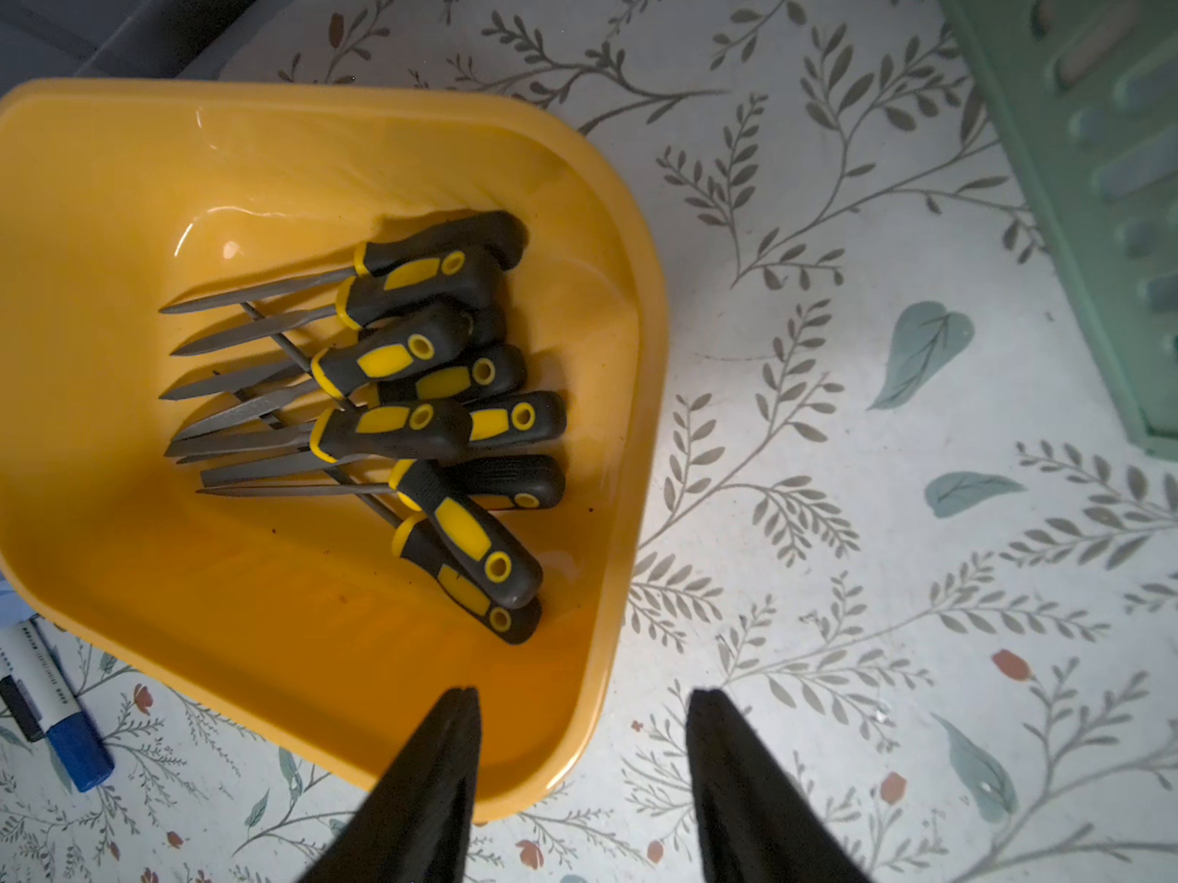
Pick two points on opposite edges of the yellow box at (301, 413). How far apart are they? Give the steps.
Physical size ≈ 17.1 cm
Opposite edges: (273, 739), (330, 88)
Size in pixels = √((330 − 273)² + (739 − 88)²) = 653 px
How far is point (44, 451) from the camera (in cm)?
19.6
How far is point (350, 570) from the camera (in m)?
0.206
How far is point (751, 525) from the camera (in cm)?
16.2
